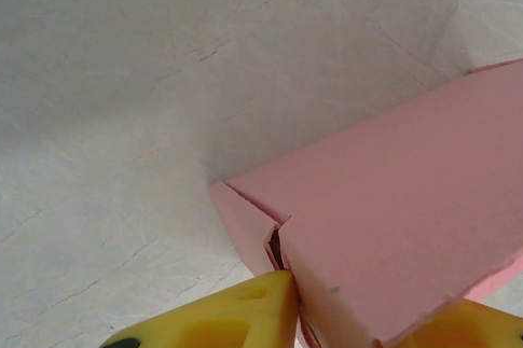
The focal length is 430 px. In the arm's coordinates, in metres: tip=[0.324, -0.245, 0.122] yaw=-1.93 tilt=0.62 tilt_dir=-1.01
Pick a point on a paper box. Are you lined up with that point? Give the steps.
Paper box: pixel (411, 212)
Where the gripper would land if lowered vertically: (234, 219)
Offset right in the image ~ 0.014 m
Offset up in the image ~ 0.019 m
Image right, in the arm's axes = (cos(yaw), sin(yaw)) = (cos(-1.93), sin(-1.93)) = (-0.352, -0.936)
Image up, in the arm's axes = (-sin(yaw), cos(yaw)) = (0.936, -0.352)
Move = offset right * image right + offset up * image up = 0.014 * (-0.352, -0.936) + 0.019 * (0.936, -0.352) = (0.013, -0.020) m
New position = tip + move = (0.324, -0.245) + (0.013, -0.020) = (0.337, -0.265) m
Distance to move = sqrt(0.013**2 + (-0.020)**2) = 0.024 m
Lined up (within 0.02 m)? 0.024 >= 0.02, so no
